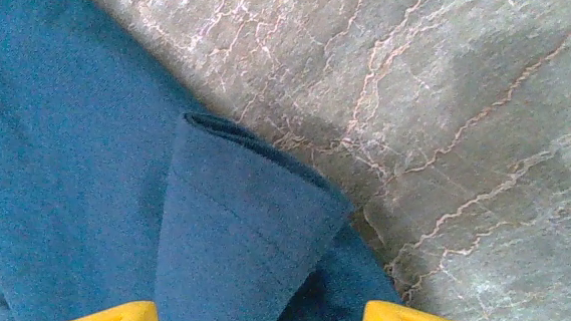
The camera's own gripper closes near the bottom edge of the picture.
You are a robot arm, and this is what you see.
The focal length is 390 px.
Does the navy cloth at pixel 92,191 lie left or right of the jaws? Use a full sentence.
To reach the navy cloth at pixel 92,191, the hand has to go left.

How deep is the navy cloth at pixel 92,191 relative to the fingertips, in the gripper's pointing direction? Use a full sentence.
The approach depth from the fingertips to the navy cloth at pixel 92,191 is about 0.087 m.

